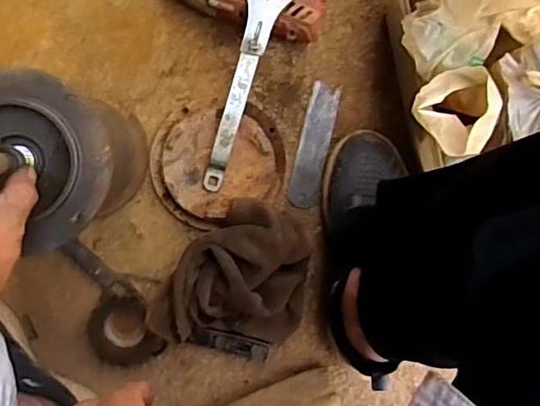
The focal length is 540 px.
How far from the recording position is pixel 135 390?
28.0cm

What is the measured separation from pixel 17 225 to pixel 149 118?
0.275 metres

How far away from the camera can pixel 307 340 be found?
66.7 cm

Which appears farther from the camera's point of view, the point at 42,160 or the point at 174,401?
the point at 174,401

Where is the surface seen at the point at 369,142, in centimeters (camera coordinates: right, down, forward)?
(11.3, -7.0, 60.9)

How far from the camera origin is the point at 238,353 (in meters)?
0.658

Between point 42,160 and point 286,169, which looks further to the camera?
point 286,169

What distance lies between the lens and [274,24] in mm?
567

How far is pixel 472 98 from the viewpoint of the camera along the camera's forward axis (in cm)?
53.0

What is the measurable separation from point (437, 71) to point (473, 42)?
0.041 metres

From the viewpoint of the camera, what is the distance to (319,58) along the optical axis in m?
0.637

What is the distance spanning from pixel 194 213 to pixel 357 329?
0.707 feet

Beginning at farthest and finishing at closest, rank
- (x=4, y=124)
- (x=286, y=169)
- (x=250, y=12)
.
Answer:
(x=286, y=169), (x=250, y=12), (x=4, y=124)

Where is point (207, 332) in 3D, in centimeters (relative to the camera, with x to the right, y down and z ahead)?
(-7.2, 14.8, 64.7)

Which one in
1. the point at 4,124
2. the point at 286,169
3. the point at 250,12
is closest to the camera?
the point at 4,124

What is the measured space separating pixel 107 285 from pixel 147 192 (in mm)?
117

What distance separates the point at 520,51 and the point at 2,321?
2.015ft

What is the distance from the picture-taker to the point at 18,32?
60.4 cm

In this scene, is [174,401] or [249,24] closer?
[249,24]

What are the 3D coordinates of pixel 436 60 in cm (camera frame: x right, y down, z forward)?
(15.8, -13.5, 50.0)

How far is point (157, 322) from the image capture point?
1.966 ft

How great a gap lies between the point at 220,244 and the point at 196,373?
0.179 m

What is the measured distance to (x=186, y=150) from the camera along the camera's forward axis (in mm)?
600
